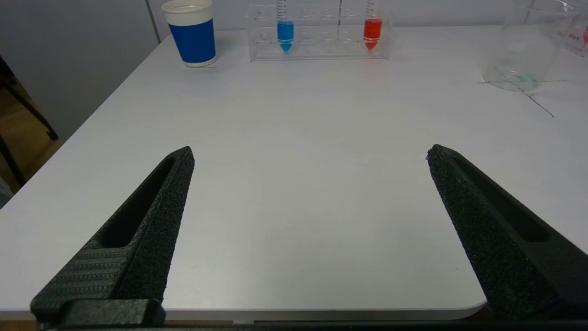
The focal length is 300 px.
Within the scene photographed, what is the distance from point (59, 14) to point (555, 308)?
970 millimetres

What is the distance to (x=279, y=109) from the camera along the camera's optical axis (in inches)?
16.05

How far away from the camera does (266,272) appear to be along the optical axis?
0.23 metres

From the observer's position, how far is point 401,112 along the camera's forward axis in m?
0.39

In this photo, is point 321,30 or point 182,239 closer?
point 182,239

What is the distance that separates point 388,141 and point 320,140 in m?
0.08

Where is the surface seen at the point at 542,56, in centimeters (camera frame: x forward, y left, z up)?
(41.8, -35.7, 15.2)

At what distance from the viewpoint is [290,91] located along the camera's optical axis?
44.2 centimetres

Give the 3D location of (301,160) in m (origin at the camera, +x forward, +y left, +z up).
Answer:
(0.327, -0.011, 0.003)

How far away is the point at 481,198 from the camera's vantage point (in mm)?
88

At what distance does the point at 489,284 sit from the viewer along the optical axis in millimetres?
83

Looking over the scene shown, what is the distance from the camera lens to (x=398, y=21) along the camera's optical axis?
650mm

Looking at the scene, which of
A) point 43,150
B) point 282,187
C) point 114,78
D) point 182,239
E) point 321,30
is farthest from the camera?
point 43,150

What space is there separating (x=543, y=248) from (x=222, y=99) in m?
0.41

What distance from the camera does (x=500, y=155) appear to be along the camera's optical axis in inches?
12.68

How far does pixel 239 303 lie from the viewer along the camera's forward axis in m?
0.21

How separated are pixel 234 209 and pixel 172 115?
0.20 m

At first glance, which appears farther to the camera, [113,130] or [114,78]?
[114,78]

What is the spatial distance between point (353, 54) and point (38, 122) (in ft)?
6.52

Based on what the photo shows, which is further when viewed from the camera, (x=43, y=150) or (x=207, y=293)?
(x=43, y=150)

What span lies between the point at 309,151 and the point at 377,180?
0.271 ft

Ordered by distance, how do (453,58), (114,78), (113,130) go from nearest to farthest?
(113,130)
(453,58)
(114,78)

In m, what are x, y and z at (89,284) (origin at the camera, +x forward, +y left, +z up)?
(0.065, 0.044, -0.027)
